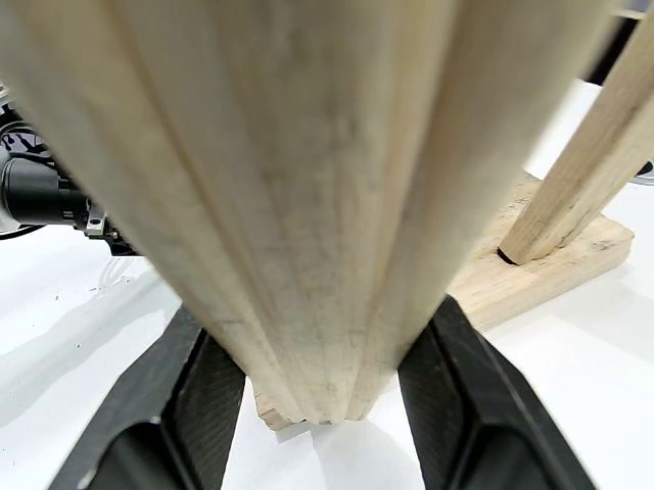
How far are the spot at (596, 290) and the spot at (345, 355) from each other (mm)? No need to be exact.
Approximately 207 millimeters

farther from camera: the spot at (345, 355) than the spot at (196, 26)? (yes/no)
Yes

Where along the depth axis is the spot at (354, 475), counting from the camera (mm)? No need to be exact.
Approximately 162 millimeters

how far away is the spot at (596, 290) from the camera in this shot
[mm] No need to be exact.
Approximately 194 millimeters

What's the camera's distance to the spot at (107, 298) (mm)? No need to be exact.
Approximately 305 millimeters

Compute the depth of the spot at (473, 335) in camera coordinates. [mm] No need to be exact.
Approximately 64 millimeters

How far away does the spot at (441, 369) sit from the point where this was shot (mm)? No need to be exact.
Approximately 60 millimeters

